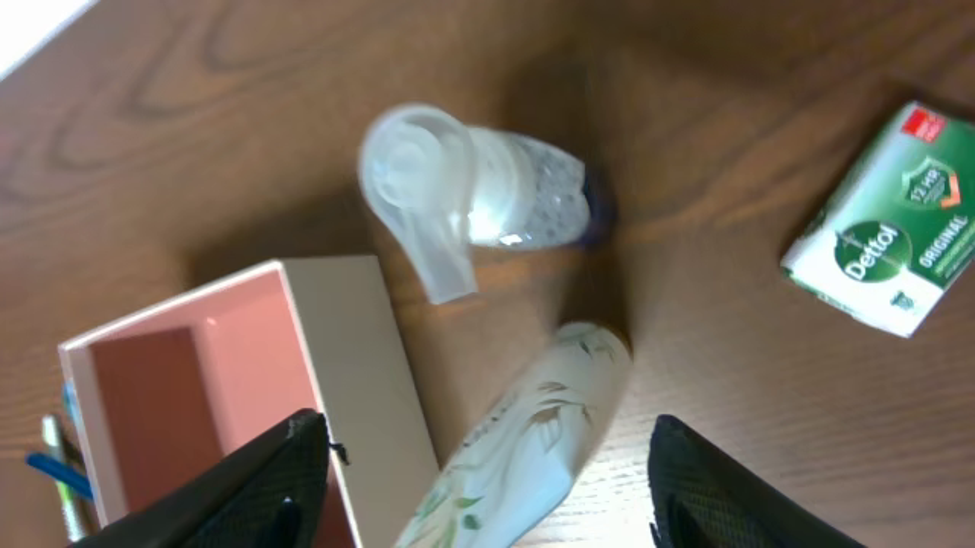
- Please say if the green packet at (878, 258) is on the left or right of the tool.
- Right
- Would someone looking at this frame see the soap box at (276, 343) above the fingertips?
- Yes
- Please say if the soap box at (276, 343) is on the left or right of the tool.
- Left
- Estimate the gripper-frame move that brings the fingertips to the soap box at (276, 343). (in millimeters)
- Left: 155 mm; down: 129 mm; forward: 238 mm
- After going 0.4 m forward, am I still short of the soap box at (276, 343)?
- No
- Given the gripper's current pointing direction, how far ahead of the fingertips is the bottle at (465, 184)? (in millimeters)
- 62 mm
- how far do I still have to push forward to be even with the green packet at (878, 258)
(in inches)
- 4.9 in
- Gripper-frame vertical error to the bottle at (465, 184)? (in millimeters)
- Up: 36 mm
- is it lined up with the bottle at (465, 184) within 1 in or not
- No
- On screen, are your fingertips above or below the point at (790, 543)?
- Above
